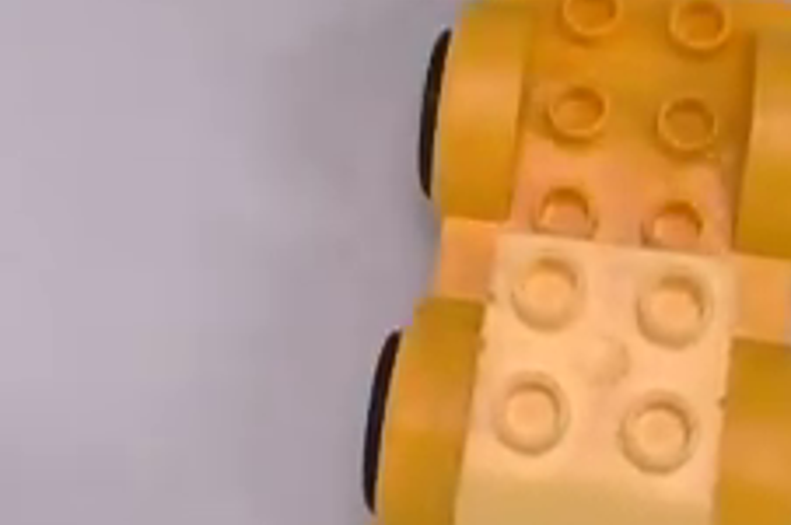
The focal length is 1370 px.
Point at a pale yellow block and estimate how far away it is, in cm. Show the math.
Position in the image: (589, 474)
Edges: (470, 418), (720, 449)
Apparent span = √((720 - 470)² + (449 - 418)²) = 252 px
Physical span ≈ 3.1 cm
Depth = focal length · physical span / apparent span = 1370 · 3.1 / 252 = 16.9 cm
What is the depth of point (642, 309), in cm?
17.2
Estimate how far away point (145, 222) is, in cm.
22.5
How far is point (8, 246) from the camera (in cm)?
22.5
